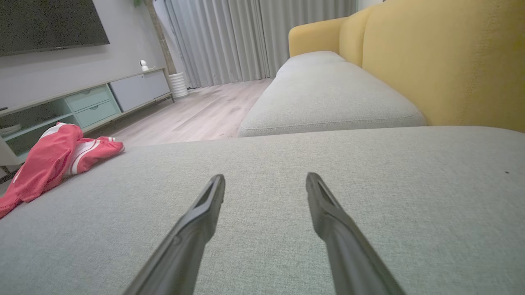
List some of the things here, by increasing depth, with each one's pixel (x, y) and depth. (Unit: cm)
- yellow gray sofa: [442, 207]; 20.3 cm
- yellow gray sofa: [391, 63]; 83.3 cm
- tv cabinet: [90, 108]; 186.1 cm
- white plant pot: [179, 90]; 323.4 cm
- gray curtain: [219, 41]; 350.1 cm

